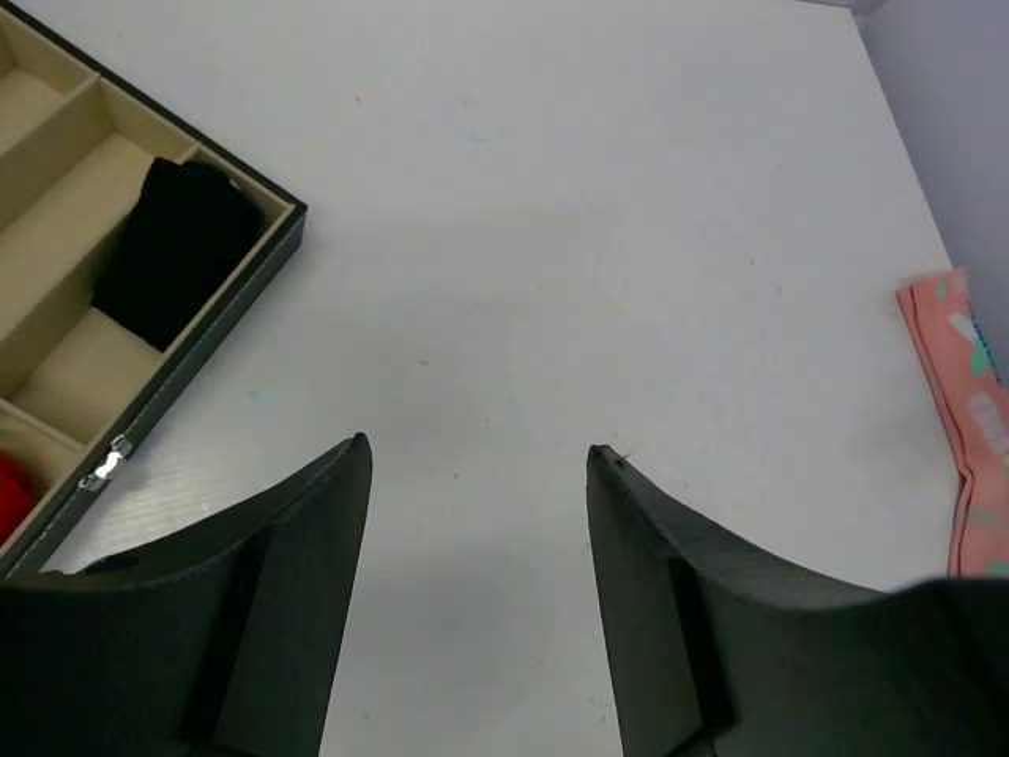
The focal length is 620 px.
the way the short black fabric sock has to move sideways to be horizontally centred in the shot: right.
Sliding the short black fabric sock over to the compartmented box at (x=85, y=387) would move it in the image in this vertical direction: down.
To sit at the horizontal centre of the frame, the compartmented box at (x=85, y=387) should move right.
